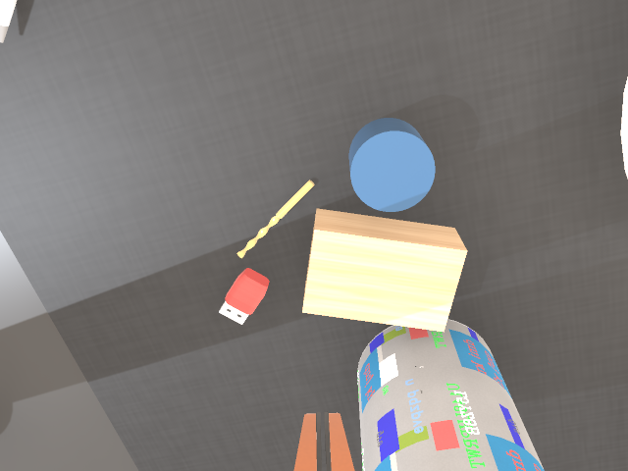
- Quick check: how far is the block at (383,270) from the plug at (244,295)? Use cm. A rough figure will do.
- Roughly 7 centimetres.
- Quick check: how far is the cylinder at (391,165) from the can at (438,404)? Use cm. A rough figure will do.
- Roughly 10 centimetres.
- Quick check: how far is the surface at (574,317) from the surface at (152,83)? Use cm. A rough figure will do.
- Roughly 24 centimetres.
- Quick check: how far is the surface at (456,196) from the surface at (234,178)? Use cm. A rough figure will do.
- Roughly 11 centimetres.
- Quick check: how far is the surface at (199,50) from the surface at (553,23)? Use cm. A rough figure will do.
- Roughly 15 centimetres.
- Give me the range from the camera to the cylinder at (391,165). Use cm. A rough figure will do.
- Roughly 21 centimetres.
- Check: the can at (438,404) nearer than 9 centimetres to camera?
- No.
